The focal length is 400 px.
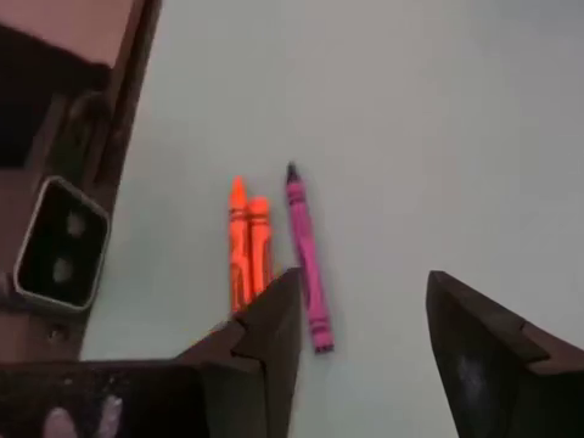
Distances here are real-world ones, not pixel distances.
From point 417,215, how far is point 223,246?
0.09m

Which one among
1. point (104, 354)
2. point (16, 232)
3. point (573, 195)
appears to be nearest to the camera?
point (16, 232)

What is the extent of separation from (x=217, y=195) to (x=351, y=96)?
0.296 feet

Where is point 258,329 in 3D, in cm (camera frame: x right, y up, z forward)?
(-0.5, -1.9, 6.8)

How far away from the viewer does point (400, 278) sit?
0.18 meters

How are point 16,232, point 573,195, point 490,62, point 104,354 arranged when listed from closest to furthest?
point 16,232 → point 104,354 → point 573,195 → point 490,62

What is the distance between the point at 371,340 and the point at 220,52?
17.1cm

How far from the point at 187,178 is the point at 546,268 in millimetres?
177

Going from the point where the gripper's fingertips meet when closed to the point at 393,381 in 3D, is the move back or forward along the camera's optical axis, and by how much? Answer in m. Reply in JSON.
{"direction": "forward", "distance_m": 0.052}

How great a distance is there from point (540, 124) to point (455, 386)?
190mm

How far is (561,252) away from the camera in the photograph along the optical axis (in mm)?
180

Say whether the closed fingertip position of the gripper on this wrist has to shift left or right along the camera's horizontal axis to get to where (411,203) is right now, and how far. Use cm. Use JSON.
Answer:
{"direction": "right", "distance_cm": 3.8}

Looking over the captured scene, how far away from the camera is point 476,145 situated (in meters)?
0.20

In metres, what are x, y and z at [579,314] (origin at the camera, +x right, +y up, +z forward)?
(0.132, -0.044, 0.168)

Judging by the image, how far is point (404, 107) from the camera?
0.695 feet

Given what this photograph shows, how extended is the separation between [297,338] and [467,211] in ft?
0.47

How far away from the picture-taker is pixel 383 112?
0.21 m

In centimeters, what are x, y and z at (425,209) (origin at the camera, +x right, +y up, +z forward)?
(6.6, 0.4, 18.9)

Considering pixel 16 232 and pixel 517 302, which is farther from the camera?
pixel 517 302

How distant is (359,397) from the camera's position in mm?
157

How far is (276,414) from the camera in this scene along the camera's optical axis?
62 mm

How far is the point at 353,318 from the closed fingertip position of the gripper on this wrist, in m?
0.07

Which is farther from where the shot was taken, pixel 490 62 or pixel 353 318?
pixel 490 62

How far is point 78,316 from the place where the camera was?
0.17m

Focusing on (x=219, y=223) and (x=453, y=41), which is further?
(x=453, y=41)

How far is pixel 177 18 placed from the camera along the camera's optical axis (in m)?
0.23

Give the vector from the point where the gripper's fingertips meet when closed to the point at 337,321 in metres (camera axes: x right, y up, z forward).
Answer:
(-0.002, -0.025, 0.062)
